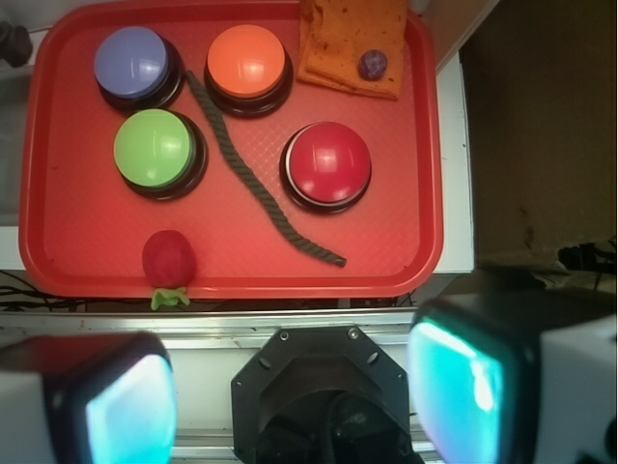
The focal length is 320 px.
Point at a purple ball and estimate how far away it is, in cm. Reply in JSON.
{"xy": [374, 65], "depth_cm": 28.9}
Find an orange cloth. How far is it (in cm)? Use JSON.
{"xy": [350, 43], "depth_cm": 29.9}
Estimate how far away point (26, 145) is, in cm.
28.9
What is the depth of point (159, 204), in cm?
30.1
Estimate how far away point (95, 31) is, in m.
0.315
